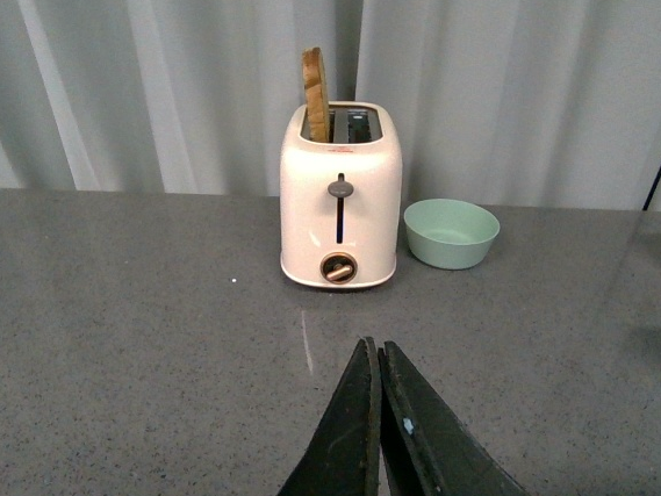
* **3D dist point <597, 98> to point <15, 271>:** 805 millimetres
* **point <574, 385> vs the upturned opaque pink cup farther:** upturned opaque pink cup not found
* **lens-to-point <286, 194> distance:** 473 millimetres
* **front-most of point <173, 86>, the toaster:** the toaster
